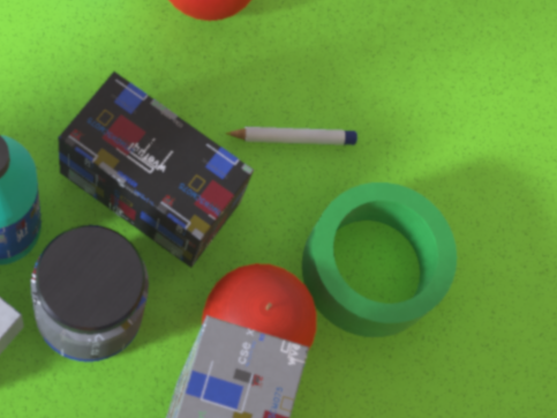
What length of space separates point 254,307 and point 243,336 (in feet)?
0.476

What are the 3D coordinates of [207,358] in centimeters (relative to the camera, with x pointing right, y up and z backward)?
(-3.9, -8.0, -63.7)

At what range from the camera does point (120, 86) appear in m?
0.823

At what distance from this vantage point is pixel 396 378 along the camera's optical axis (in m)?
0.865

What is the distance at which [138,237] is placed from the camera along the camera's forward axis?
86.7 cm

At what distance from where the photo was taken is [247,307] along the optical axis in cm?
78.9

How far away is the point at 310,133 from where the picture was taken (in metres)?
0.903

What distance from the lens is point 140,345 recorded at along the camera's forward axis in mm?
842

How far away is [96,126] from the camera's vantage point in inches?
31.91

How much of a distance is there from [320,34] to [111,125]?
21.3 centimetres

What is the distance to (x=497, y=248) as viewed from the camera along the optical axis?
91.0 centimetres

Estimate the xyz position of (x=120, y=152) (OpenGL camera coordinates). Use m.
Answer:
(-0.108, 0.038, -0.807)

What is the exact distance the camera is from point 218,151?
81.9 centimetres

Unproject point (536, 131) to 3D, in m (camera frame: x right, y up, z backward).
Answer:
(0.204, 0.061, -0.947)
